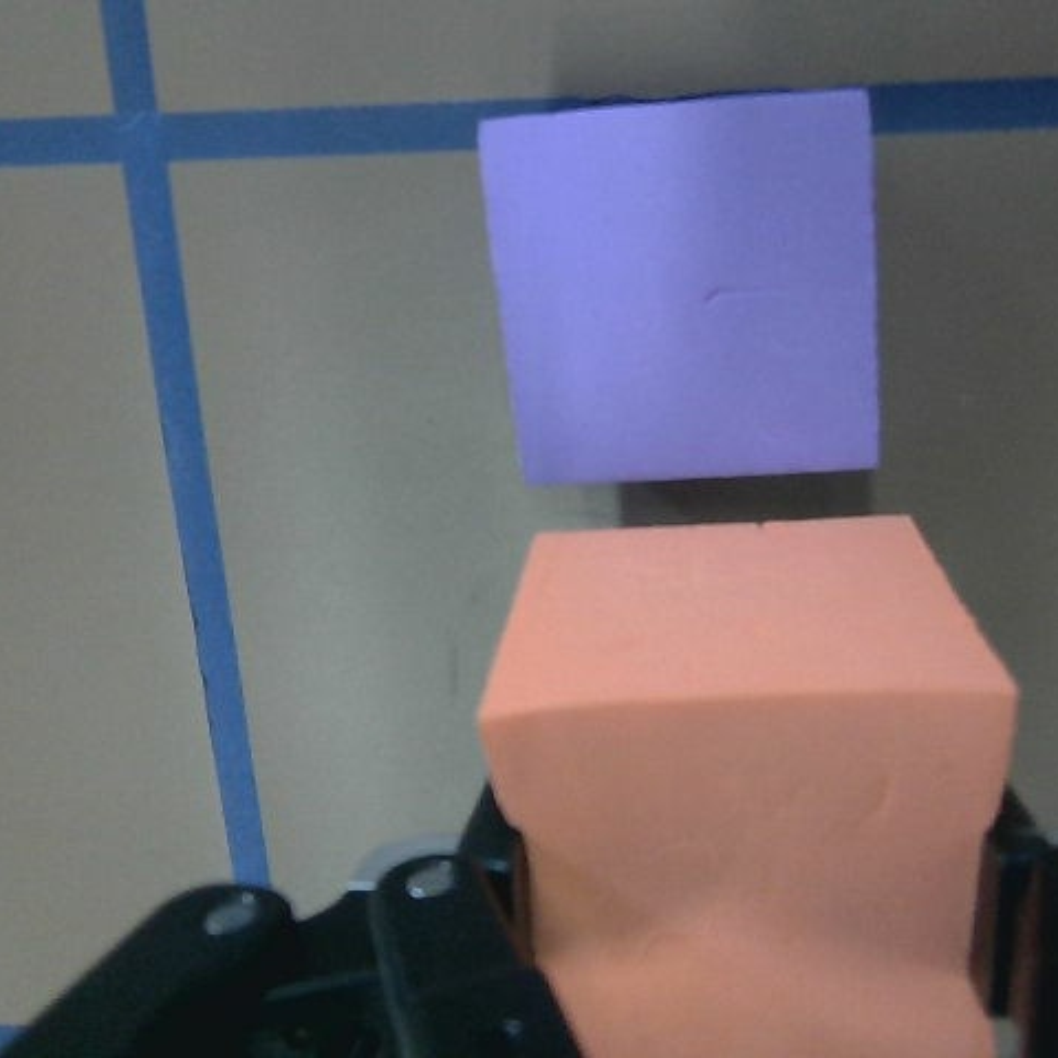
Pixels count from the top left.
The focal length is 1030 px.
<question>If objects were handed over in order from the top of the image to the bottom, which of the purple block at (x=693, y=289) or the orange block at (x=748, y=726) would be handed over last? Return JSON.</question>
<answer>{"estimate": "the orange block"}</answer>
<question>With scissors working up from the picture's bottom, which of the purple block at (x=693, y=289) or the orange block at (x=748, y=726) do they reach first? Return JSON.</question>
<answer>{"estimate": "the orange block"}</answer>
<question>If this photo were printed on thin paper and viewed from the back against a light, which side would the orange block at (x=748, y=726) be on, left or right? Return JSON.</question>
<answer>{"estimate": "left"}</answer>
